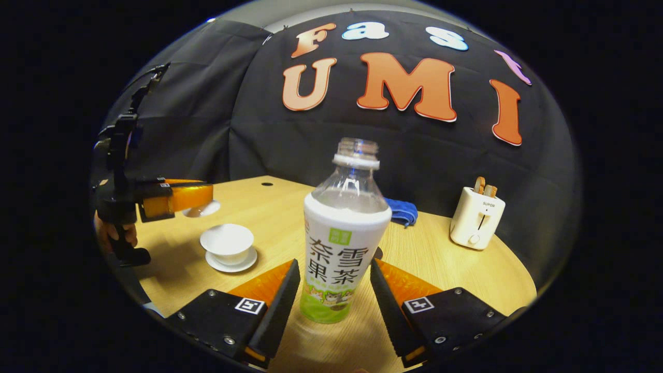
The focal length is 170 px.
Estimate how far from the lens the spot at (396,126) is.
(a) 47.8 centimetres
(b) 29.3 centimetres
(a) 47.8 centimetres
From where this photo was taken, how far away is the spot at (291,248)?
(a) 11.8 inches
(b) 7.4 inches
(a) 11.8 inches
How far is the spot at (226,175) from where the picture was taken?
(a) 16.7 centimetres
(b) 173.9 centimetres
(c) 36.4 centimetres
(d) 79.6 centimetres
(d) 79.6 centimetres
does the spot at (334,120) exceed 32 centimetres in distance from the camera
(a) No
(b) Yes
(b) Yes
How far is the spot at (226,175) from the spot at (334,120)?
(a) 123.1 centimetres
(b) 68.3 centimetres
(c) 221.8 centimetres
(b) 68.3 centimetres
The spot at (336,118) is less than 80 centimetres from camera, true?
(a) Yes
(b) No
(a) Yes
